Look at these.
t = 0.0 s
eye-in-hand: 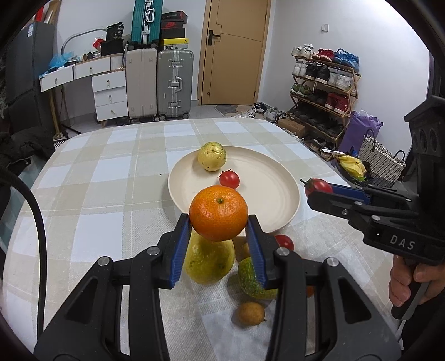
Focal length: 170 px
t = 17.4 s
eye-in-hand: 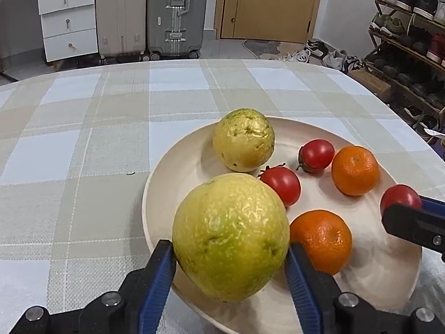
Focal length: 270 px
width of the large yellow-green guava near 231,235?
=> Looks like 2.0 inches.
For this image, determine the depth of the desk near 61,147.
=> 8.8 inches or so.
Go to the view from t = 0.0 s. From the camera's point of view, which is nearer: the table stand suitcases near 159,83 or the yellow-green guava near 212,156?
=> The yellow-green guava is the nearer one.
